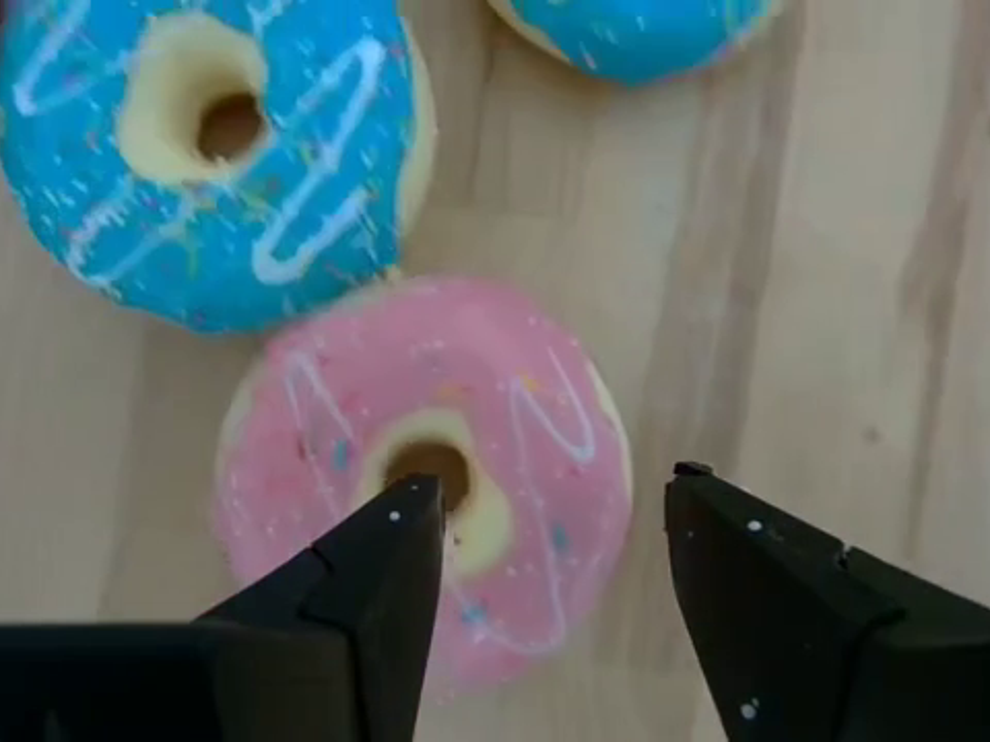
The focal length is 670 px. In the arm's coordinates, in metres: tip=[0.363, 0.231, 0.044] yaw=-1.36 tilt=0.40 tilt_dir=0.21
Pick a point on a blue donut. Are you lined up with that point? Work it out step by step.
Blue donut: pixel (209, 155)
Spot straight below the gripper: (546, 475)
Error right in the picture: about -0.067 m
Error up in the picture: about 0.063 m
Picture right, in the arm's axes = (cos(yaw), sin(yaw)) = (cos(-1.36), sin(-1.36)) = (0.209, -0.978)
Picture up, in the arm's axes = (-sin(yaw), cos(yaw)) = (0.978, 0.209)
Move = error right * picture right + error up * picture up = -0.067 * (0.209, -0.978) + 0.063 * (0.978, 0.209) = (0.048, 0.079) m
Target = tip + move = (0.363, 0.231) + (0.048, 0.079) = (0.411, 0.310) m
Distance to move = sqrt(0.048^2 + 0.079^2) = 0.092 m
Lined up (within 0.02 m)? 0.092 >= 0.02, so no
